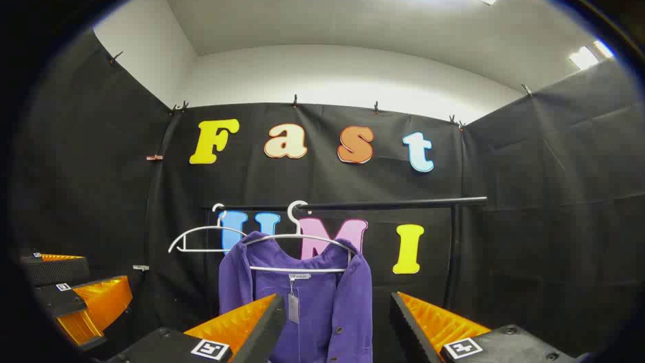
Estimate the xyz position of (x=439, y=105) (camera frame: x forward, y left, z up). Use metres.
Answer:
(1.563, -0.968, 0.754)

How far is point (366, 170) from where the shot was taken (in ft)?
3.761

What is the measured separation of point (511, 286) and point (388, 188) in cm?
90.1

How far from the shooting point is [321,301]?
50.2 cm

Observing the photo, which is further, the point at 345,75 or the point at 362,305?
the point at 345,75

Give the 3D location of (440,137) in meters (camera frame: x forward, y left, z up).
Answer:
(1.234, -0.748, 0.334)

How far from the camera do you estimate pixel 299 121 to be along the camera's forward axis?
1.240 m

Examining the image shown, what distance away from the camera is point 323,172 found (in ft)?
3.730

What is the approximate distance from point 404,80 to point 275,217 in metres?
1.702

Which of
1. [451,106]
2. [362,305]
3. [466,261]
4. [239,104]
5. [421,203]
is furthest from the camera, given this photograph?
[451,106]

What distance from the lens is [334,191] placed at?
1.107 meters

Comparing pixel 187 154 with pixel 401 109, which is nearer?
pixel 187 154

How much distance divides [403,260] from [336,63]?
6.295ft

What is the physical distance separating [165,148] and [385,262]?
4.825ft

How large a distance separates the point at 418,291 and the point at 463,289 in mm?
282

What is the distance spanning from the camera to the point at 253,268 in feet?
1.584

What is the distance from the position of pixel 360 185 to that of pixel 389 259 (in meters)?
0.459

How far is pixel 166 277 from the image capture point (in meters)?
0.888

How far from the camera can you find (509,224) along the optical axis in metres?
0.761

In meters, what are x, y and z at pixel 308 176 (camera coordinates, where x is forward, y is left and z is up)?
(1.131, 0.071, 0.029)

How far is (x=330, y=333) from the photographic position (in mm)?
493

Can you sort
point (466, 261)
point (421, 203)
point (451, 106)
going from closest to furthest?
1. point (421, 203)
2. point (466, 261)
3. point (451, 106)

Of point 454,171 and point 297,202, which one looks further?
point 454,171
